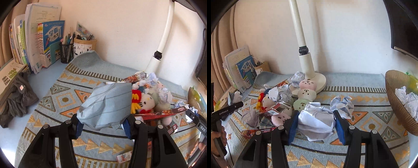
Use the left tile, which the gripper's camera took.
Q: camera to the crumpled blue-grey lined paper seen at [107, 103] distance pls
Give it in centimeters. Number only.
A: 7.5
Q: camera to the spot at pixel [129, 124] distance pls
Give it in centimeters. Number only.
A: 7.6
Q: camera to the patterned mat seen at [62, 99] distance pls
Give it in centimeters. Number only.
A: 19.1
